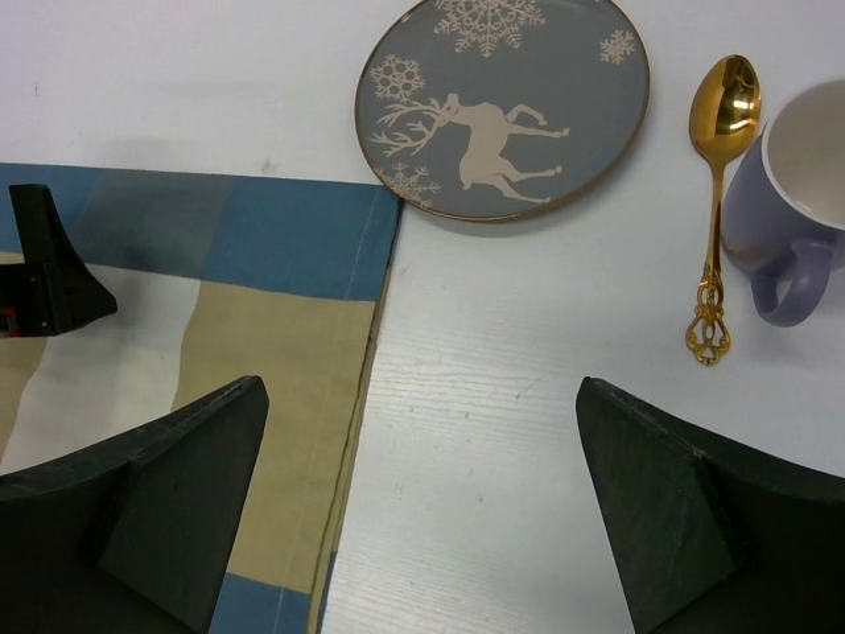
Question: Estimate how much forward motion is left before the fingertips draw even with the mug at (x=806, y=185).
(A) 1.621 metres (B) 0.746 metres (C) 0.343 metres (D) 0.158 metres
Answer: (D) 0.158 metres

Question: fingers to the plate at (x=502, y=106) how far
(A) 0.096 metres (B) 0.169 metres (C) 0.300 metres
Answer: (C) 0.300 metres

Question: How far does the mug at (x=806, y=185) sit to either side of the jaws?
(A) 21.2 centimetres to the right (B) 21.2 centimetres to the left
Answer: (A) 21.2 centimetres to the right

